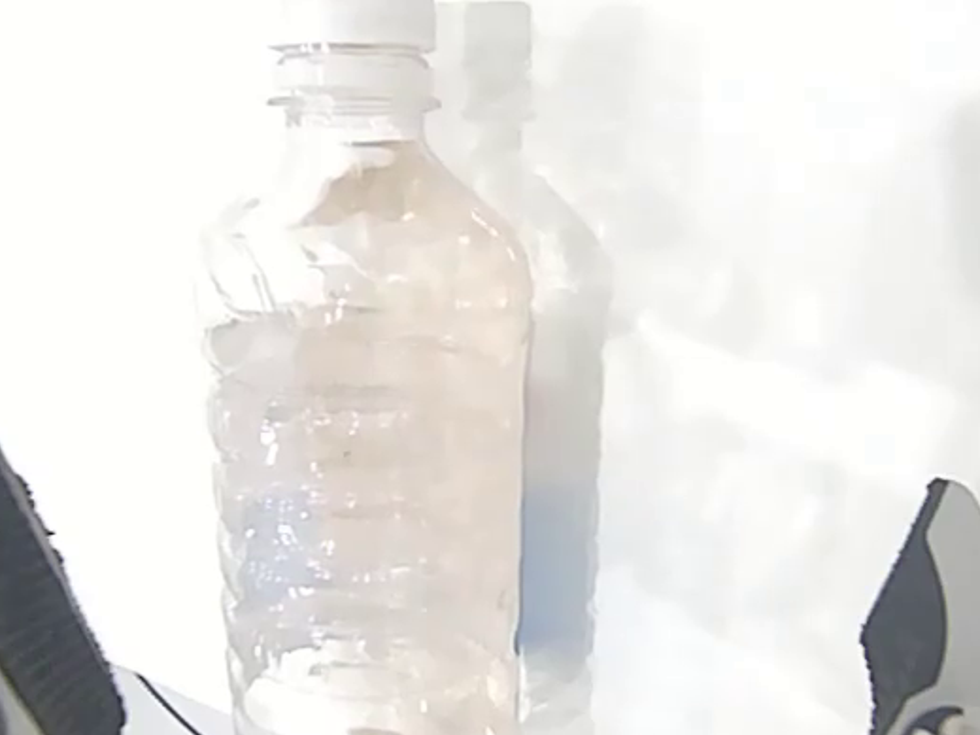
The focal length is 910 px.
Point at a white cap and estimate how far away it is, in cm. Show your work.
Location: (338, 8)
Endpoints: (279, 8), (434, 12)
Size in the image = sqrt((434 - 279)^2 + (12 - 8)^2) = 155 px
Physical size ≈ 2.6 cm
Depth = focal length * physical size / size in the image = 910 * 2.6 / 155 = 15.3 cm
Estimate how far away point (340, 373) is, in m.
0.16
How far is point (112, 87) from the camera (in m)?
0.23
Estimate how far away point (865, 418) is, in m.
0.17
